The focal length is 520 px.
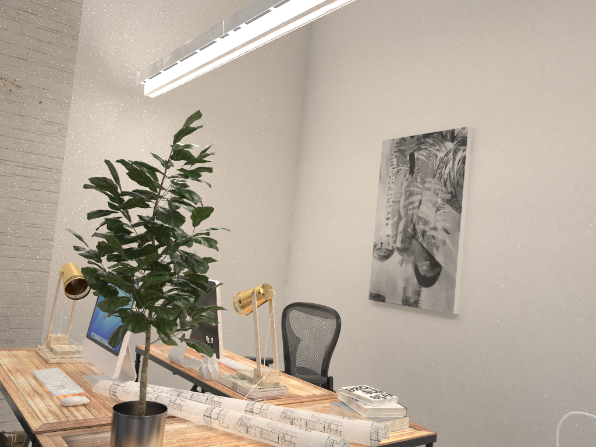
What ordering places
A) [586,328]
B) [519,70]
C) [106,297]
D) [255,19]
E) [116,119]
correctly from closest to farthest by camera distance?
[106,297] → [255,19] → [586,328] → [519,70] → [116,119]

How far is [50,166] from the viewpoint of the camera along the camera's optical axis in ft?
11.3

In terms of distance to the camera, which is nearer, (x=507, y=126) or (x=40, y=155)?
(x=507, y=126)

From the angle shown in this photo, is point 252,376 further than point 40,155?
No

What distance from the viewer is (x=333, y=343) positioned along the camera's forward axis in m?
3.18

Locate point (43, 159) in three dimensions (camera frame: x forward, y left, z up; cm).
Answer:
(342, 169, 48)

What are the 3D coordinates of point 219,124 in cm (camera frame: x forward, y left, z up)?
(422, 64, 87)

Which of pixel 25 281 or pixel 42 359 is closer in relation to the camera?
pixel 42 359

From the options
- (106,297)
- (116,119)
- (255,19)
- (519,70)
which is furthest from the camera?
(116,119)

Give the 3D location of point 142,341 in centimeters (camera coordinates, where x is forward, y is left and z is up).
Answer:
(385, 116, -82)

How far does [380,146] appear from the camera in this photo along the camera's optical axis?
12.8 ft

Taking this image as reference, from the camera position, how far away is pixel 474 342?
10.2 ft

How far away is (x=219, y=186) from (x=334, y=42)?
5.31ft

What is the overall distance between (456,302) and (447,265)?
0.24 m

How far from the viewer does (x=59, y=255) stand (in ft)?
11.4

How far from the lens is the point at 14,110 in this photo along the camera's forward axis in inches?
130

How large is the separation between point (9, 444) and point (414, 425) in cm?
174

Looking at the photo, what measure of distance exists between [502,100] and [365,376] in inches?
82.6

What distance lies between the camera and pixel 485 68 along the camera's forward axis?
3.27m

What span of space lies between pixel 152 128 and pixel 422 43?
2.08m

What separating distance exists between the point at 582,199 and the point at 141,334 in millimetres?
3042

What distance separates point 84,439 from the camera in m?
1.65

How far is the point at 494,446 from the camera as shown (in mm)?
2945
